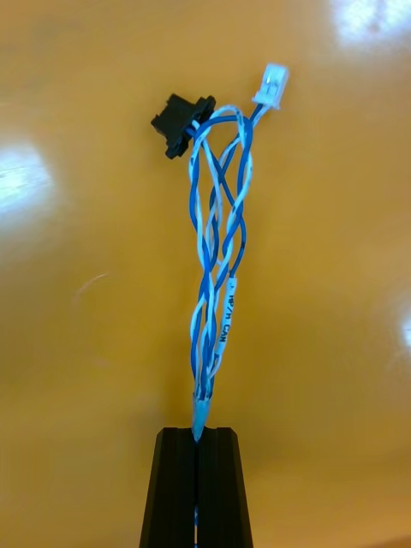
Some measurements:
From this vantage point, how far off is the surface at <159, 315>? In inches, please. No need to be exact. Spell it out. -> four inches
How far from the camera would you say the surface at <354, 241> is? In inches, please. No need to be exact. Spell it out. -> four inches
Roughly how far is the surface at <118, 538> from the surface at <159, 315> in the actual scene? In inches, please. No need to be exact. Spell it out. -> four inches
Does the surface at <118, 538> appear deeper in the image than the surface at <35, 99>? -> yes
